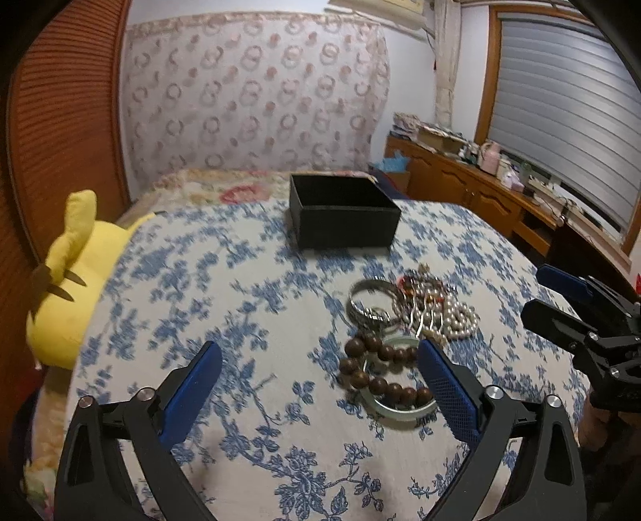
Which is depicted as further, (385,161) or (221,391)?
(385,161)

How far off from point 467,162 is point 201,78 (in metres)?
2.19

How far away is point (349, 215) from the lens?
11.06 inches

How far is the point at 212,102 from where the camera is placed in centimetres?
148.9

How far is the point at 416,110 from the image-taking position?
1952mm

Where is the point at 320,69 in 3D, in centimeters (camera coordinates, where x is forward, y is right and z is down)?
(153.9, -0.1, -169.2)

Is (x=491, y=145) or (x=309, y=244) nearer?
(x=309, y=244)

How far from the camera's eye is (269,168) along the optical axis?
2.02 meters

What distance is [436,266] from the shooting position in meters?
0.31

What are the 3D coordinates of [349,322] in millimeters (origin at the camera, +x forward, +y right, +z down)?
(221, 26, 46)

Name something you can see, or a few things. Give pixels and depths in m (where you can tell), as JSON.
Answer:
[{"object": "yellow plush toy", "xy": [67, 288]}, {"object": "brown wooden bead bracelet", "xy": [380, 370]}, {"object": "pale jade bangle", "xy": [400, 408]}, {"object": "wooden sideboard", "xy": [460, 188], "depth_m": 1.404}, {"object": "silver bangle", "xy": [370, 298]}]

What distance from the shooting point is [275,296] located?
0.24 m

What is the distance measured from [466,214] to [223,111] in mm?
1953

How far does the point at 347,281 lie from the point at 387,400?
136mm

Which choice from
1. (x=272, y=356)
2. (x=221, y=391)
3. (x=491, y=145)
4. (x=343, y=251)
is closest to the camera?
(x=221, y=391)

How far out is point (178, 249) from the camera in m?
0.28

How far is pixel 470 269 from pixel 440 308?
0.430 feet

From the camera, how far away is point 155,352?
0.17 m
